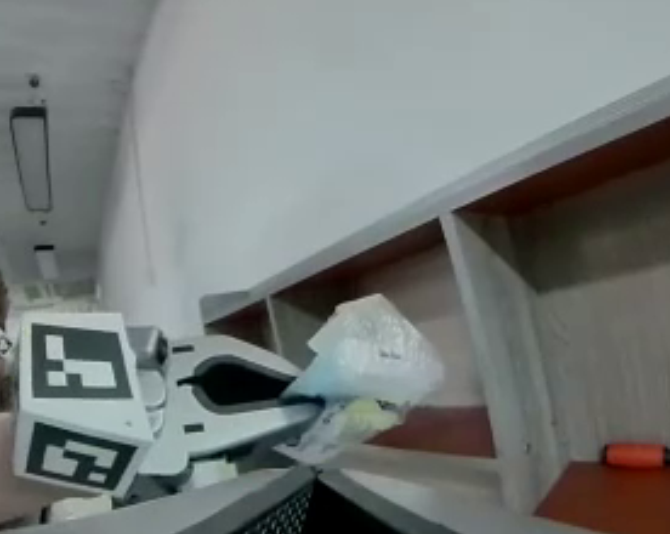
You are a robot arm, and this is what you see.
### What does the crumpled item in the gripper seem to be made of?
It seems to be made of thin, translucent plastic.

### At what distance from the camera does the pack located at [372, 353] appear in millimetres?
225 mm

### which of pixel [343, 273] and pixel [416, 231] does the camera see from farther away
pixel [343, 273]

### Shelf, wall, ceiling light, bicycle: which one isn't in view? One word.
Bicycle

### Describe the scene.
A gripper with black-and-white square markers on it holds a crumpled plastic bag or packet in front of a shelving unit. The shelves have reddish-brown surfaces and pale dividers, and an orange-red object sits on one at the right. Behind them are a plain pale wall and a ceiling with hanging light fixtures.

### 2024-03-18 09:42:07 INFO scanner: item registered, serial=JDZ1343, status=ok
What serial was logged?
Serial JDZ1343

